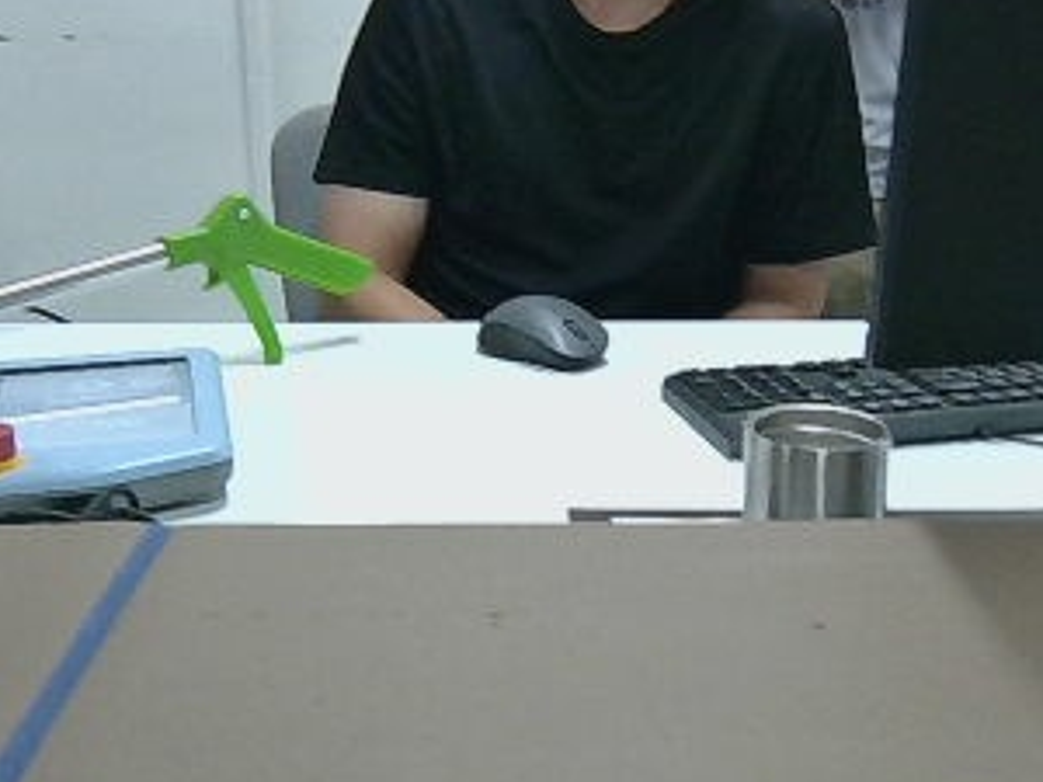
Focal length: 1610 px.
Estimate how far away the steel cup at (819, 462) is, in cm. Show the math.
Physical size: about 5.7 cm
Endpoints: (742, 462), (888, 462)
Size in the image = 888 - 742 = 146 px
Depth = focal length * physical size / size in the image = 1610 * 5.7 / 146 = 62.9 cm
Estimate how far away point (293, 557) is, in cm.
55.5
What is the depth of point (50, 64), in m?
2.37
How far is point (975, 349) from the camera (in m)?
0.67
